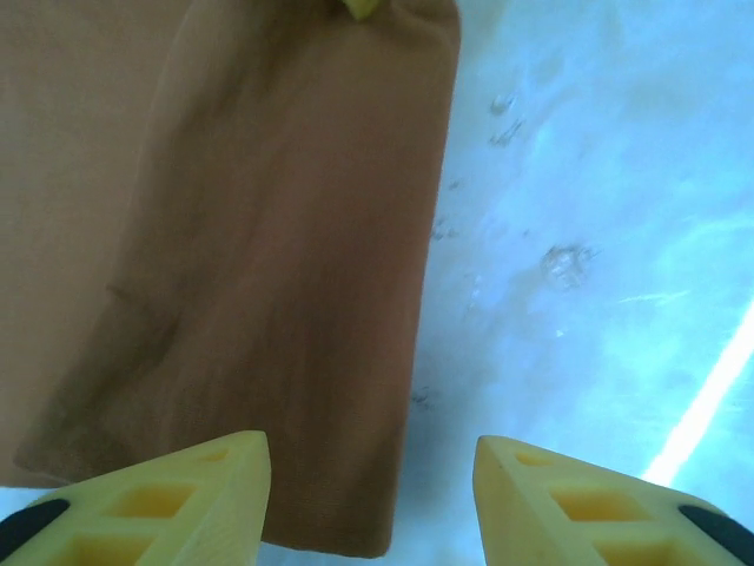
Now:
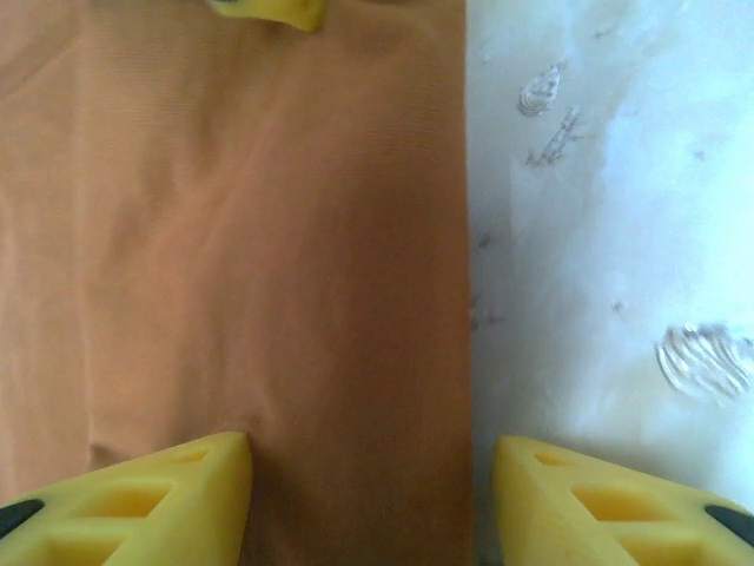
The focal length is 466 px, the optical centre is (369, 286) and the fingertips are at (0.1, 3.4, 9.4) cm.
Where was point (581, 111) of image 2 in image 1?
[525, 120]
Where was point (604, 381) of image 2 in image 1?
[510, 278]
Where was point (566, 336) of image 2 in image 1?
[492, 248]
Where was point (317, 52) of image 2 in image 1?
[360, 37]
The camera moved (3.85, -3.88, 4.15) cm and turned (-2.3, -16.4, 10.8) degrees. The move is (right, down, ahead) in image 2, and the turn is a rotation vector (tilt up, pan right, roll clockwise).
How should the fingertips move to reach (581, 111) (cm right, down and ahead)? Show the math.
Match in image 1: (525, 120)
Lens distortion: small
Corrected for the turn = (525, 120) rotated by (2.3, 16.4, -10.8) degrees = (653, 28)
Parallax in y = 28 − 111 = -83 px
Pixels from centre = 28 − 286 = -258 px
Depth = (focal length × move down − pixels from centre × move ahead) / parallax = (466 × (-3.88) − (-258) × 4.15) / (-83) = (-1808.08 − (-1070.7)) / (-83) = -737.38 / (-83) = 8.9 cm
Right of the camera = (x − centre x) × depth / focal length = (581 − 369) × 8.9 / 466 = 4.0 cm
Down from the camera = (y − centre y) × depth / focal length = (111 − 286) × 8.9 / 466 = -3.3 cm
From the fingertips = (right, down, depth) − fingertips = (4.0, -3.3, 8.9) − (0.1, 3.4, 9.4) = (3.9, -6.7, -0.5) cm
Between the fingers? no
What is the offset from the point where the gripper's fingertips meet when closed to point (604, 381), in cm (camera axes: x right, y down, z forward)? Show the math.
Match in image 1: (510, 278)
Lens distortion: small
Corrected for the turn = (510, 278) rotated by (2.3, 16.4, -10.8) degrees = (667, 213)
Parallax in y = 213 − 381 = -168 px
Pixels from centre = 213 − 286 = -73 px
Depth = (focal length × move down − pixels from centre × move ahead) / parallax = (466 × (-3.88) − (-73) × 4.15) / (-168) = (-1808.08 − (-302.95)) / (-168) = -1505.13 / (-168) = 9.0 cm
Right of the camera = (x − centre x) × depth / focal length = (604 − 369) × 9.0 / 466 = 4.5 cm
Down from the camera = (y − centre y) × depth / focal length = (381 − 286) × 9.0 / 466 = 1.8 cm
From the fingertips = (right, down, depth) − fingertips = (4.5, 1.8, 9.0) − (0.1, 3.4, 9.4) = (4.4, -1.6, -0.4) cm
Between the fingers? maybe
